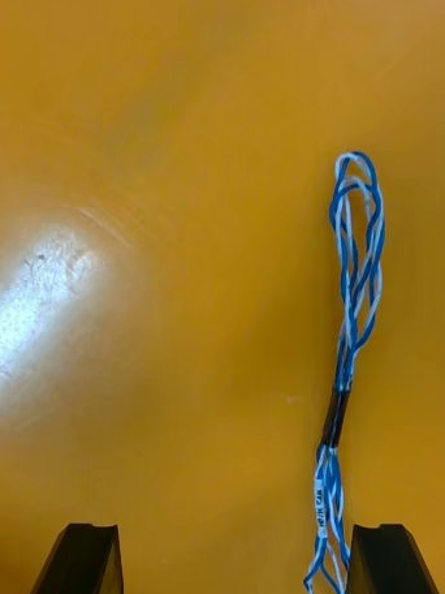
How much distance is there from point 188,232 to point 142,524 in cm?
9.5

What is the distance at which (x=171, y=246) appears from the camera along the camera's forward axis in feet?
0.438

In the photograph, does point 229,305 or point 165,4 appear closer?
point 165,4

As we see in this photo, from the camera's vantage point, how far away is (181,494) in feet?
0.517

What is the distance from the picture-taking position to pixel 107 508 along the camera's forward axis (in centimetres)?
16.2

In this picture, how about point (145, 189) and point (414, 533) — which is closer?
point (145, 189)

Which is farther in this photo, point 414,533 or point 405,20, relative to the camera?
point 414,533

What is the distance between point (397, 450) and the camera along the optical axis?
0.479 ft

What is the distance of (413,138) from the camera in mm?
120

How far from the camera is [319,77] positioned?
0.386 ft

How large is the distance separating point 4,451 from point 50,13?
12.3 centimetres

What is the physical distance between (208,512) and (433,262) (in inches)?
3.92

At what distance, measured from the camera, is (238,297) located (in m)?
0.136

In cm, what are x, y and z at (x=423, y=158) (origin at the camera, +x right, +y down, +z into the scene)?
(4.8, -3.3, 12.1)

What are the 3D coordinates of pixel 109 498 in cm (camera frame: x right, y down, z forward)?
(-3.5, 6.2, 16.0)

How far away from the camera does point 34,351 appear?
0.482 ft

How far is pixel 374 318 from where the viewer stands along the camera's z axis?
5.08 inches

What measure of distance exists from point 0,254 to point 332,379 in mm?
96

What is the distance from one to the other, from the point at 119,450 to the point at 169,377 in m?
0.030

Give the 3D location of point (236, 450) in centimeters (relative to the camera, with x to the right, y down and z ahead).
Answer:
(0.4, 4.5, 15.1)
